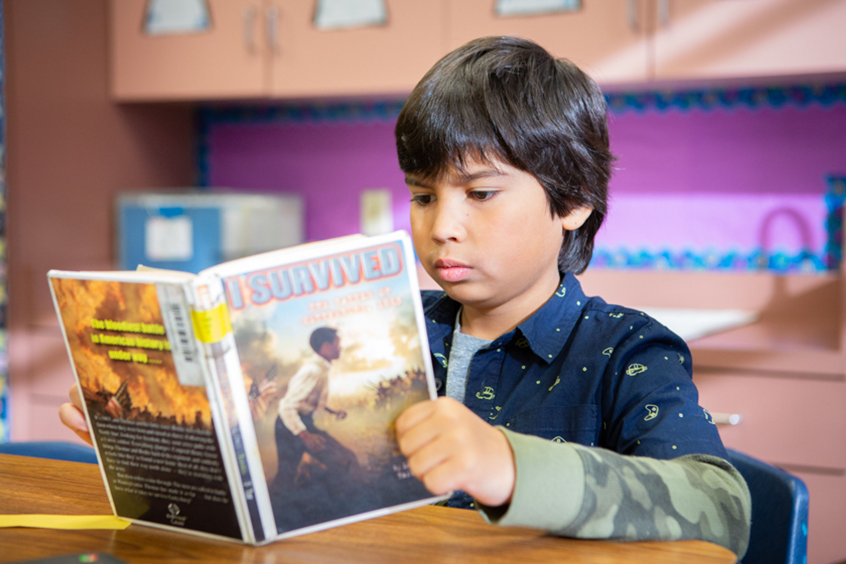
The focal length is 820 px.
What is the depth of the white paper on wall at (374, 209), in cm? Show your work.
Edges: (376, 189), (376, 235)
Physical size ≈ 14.0 cm
Size in pixels = 235 - 189 = 46 px
Distance from the camera = focal length * physical size / size in pixels = 820 * 14.0 / 46 = 249.6 cm
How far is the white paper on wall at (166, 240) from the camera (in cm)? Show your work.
Edges: (144, 238), (192, 238)
Physical size ≈ 13.8 cm
Size in pixels = 192 - 144 = 48 px
Distance from the camera = focal length * physical size / size in pixels = 820 * 13.8 / 48 = 235.8 cm
